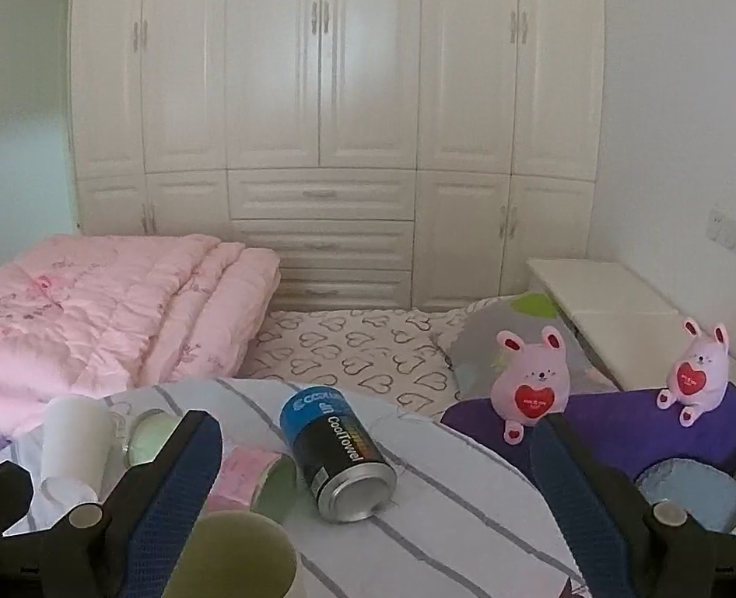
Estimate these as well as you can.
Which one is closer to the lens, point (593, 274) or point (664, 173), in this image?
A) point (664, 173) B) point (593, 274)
A) point (664, 173)
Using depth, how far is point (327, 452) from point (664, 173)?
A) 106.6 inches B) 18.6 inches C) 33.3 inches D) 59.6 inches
D) 59.6 inches
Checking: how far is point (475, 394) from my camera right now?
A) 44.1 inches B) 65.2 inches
A) 44.1 inches
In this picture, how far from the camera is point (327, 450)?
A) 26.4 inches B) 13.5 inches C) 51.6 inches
B) 13.5 inches
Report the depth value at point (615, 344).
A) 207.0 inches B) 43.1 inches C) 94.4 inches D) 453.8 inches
B) 43.1 inches
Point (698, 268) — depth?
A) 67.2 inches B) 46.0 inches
B) 46.0 inches
